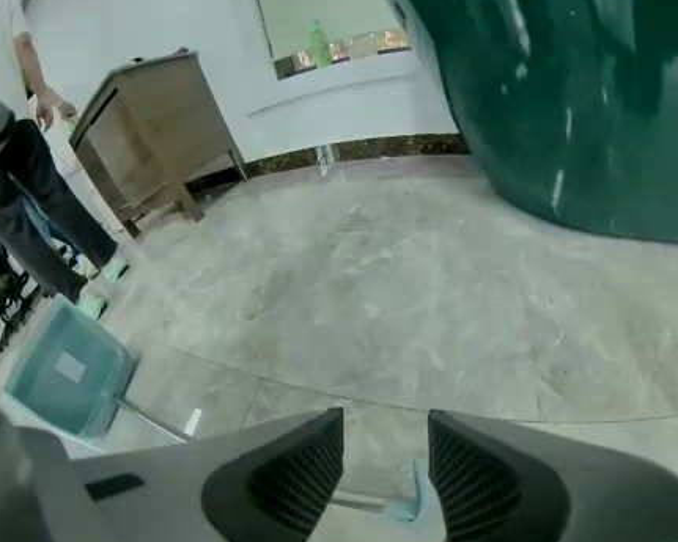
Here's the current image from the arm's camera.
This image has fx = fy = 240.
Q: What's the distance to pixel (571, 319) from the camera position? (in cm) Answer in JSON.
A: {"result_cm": 27.1}
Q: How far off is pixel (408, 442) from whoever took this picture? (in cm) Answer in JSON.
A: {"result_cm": 23.5}
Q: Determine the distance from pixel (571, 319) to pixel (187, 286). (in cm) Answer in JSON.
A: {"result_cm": 91.5}
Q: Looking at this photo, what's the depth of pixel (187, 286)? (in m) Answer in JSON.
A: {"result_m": 0.666}
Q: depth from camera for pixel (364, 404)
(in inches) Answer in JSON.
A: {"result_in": 11.4}
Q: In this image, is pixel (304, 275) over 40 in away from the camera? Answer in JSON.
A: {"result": false}
